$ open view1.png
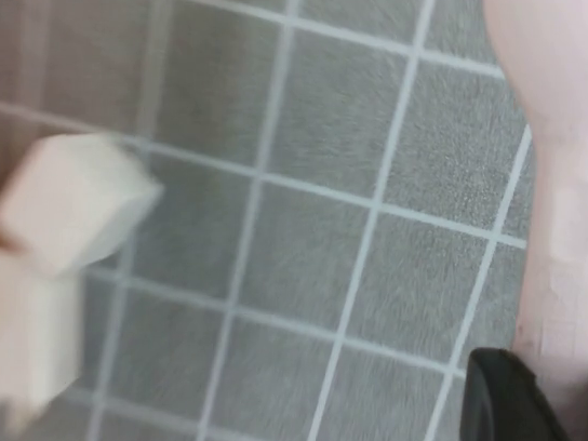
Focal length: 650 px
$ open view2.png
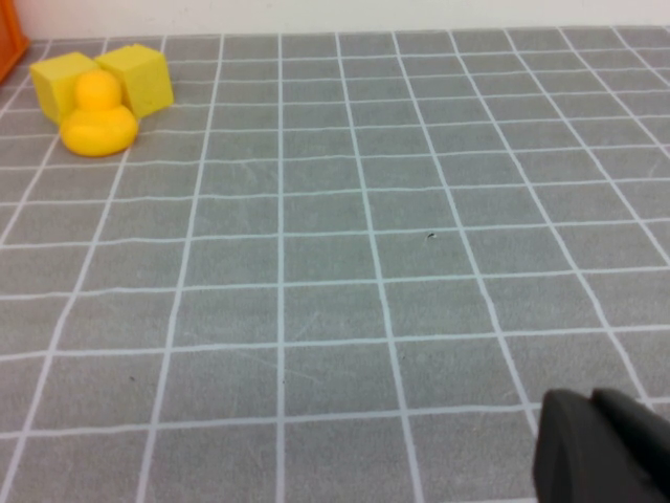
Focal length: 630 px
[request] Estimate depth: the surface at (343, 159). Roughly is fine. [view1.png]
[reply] 10 inches.
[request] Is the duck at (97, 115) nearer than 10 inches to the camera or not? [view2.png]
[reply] No.
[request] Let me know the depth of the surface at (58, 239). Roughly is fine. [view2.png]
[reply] Estimated at 14 inches.
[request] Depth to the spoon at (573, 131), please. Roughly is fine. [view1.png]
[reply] Maybe 5 inches.
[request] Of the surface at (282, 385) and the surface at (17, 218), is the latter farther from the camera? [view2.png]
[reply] Yes.
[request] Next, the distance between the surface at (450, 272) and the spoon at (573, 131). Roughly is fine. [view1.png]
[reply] ~5 inches
